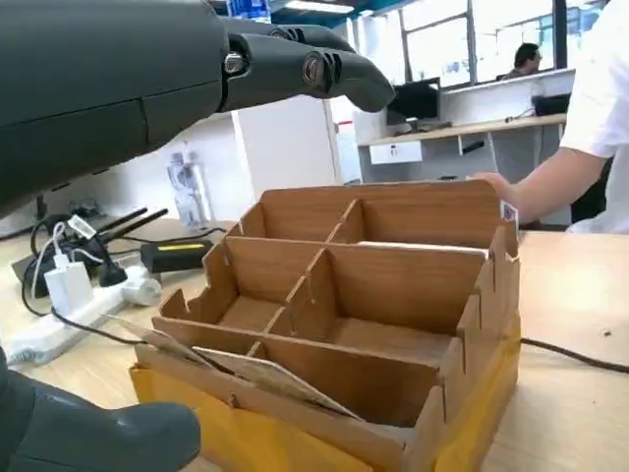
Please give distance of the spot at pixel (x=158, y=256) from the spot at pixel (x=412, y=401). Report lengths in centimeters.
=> 44.9 centimeters
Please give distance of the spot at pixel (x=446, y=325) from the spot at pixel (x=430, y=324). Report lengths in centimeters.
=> 0.9 centimeters
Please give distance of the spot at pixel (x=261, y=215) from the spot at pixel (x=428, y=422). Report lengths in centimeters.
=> 23.2 centimeters
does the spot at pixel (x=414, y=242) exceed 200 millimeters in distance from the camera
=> yes
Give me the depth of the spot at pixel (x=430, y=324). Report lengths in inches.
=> 10.2 inches
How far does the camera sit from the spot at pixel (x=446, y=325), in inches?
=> 10.0 inches
